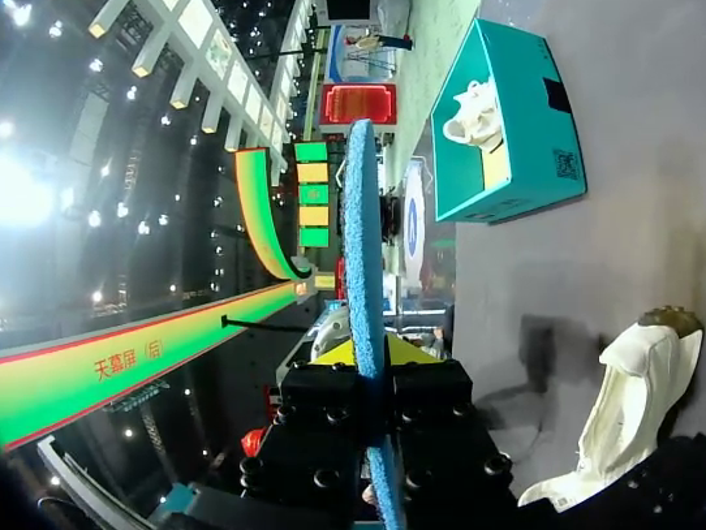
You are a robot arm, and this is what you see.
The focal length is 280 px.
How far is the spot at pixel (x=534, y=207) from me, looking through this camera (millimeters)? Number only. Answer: 397
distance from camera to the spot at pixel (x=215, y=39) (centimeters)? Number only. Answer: 485
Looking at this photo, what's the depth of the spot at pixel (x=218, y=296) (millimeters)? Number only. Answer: 7209
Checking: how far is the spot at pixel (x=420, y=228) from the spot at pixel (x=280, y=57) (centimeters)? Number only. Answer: 767
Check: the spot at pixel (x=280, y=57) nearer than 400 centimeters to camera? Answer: No
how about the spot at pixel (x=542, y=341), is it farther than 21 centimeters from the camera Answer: Yes
